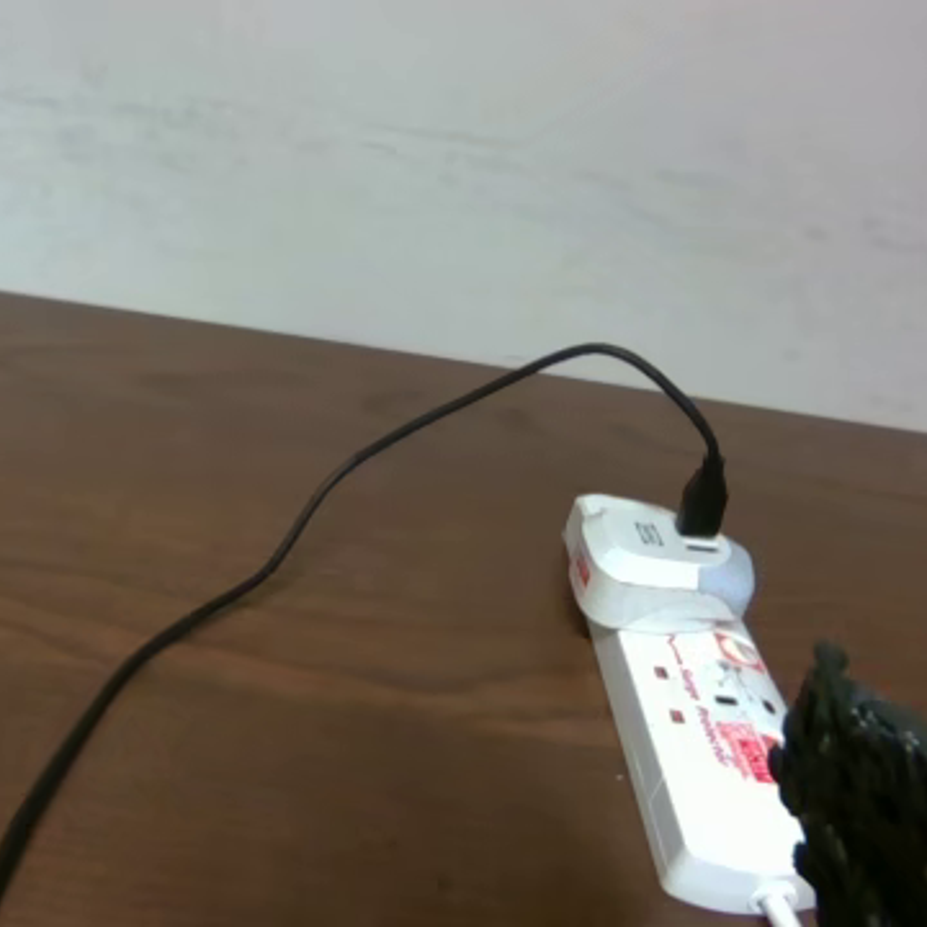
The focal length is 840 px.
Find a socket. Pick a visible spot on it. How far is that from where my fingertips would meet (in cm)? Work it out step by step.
Where the fingertips would meet: at (345, 766), depth ≈ 9.5 cm
Socket: at (696, 748), depth ≈ 29.0 cm
Forward = object depth − fingertip depth = 29.0 − 9.5 = 19.5 cm
Right of the fingertips ≈ 12.2 cm
Down from the fingertips ≈ 6.6 cm
Total distance = √(forward² + right² + down²) = √(19.5² + 12.2² + 6.6²) = 23.9 cm
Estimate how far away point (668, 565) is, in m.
0.328
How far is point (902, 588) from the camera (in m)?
0.427
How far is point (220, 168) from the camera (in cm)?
56.6
